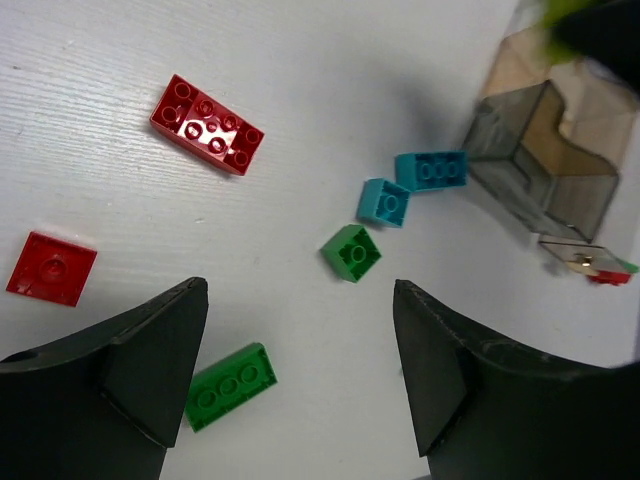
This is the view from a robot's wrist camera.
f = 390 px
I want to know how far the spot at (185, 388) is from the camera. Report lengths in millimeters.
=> Approximately 126 millimeters.
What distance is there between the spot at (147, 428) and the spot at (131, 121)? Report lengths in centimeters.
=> Roughly 19.1 centimeters.
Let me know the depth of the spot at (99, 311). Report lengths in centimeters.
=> The camera is 23.1 centimeters from the spot at (99, 311).
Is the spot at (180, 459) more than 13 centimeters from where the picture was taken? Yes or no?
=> yes
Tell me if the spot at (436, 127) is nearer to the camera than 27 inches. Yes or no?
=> yes
